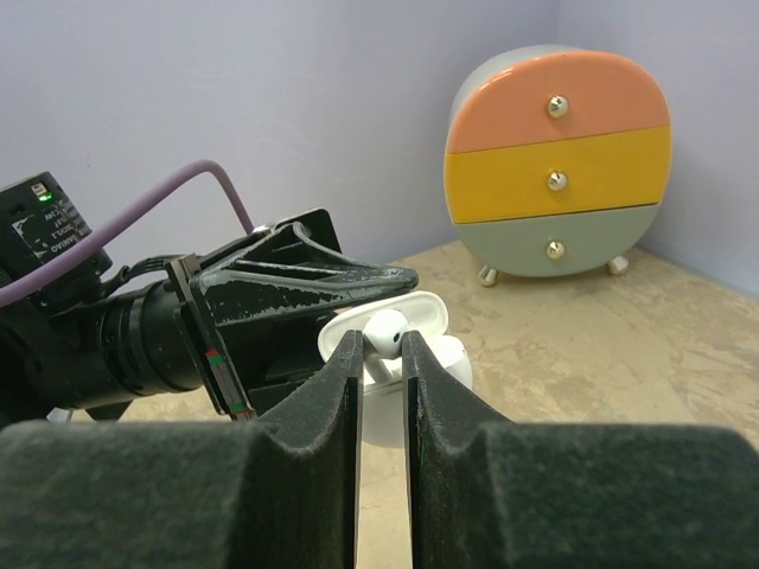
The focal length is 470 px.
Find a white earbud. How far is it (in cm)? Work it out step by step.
Pixel: (386, 337)
Endpoints: (371, 374), (393, 310)
Size in pixels = sqrt((393 - 371)^2 + (374 - 310)^2) = 68 px
Real size: about 2.2 cm
Depth = focal length * real size / size in pixels = 470 * 2.2 / 68 = 15.2 cm
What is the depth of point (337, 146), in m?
0.63
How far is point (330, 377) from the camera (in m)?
0.10
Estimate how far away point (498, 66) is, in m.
0.47
